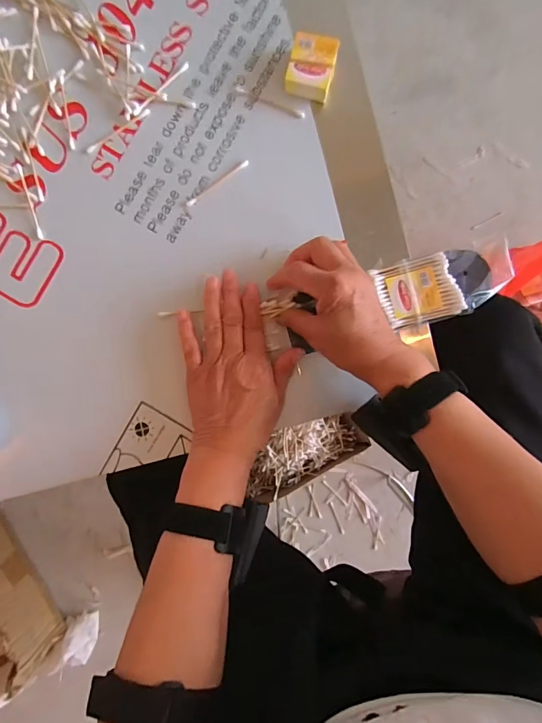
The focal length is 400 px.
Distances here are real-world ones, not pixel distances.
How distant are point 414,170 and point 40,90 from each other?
69.4 centimetres

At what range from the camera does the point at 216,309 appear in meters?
0.36

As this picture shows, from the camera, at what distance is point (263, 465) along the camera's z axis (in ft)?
2.60

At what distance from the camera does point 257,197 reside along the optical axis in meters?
0.39

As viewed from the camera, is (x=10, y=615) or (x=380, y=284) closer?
(x=380, y=284)

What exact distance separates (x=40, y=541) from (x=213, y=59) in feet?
2.99

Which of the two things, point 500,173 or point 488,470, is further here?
point 500,173

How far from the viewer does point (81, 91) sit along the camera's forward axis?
383mm

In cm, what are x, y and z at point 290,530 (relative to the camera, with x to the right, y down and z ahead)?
(4.0, 35.1, 83.1)

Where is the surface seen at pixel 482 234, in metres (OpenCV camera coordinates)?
(0.436, -0.261, 0.822)

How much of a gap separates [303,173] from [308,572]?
40.4 cm

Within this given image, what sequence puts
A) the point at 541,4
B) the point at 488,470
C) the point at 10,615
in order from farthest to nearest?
the point at 541,4 → the point at 10,615 → the point at 488,470

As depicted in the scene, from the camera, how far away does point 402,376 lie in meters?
0.30

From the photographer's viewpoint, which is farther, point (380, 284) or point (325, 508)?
point (325, 508)

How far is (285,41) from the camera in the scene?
38.3 centimetres

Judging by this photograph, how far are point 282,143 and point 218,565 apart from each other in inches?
14.71

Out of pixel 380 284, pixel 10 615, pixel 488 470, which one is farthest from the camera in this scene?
pixel 10 615

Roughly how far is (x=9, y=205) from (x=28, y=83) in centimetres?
11.4

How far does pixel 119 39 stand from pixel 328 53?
20.1cm

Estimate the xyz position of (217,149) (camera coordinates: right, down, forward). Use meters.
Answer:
(-0.051, -0.205, 0.386)

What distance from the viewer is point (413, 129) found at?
0.83 m

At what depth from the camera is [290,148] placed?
383 millimetres

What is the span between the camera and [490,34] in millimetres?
847
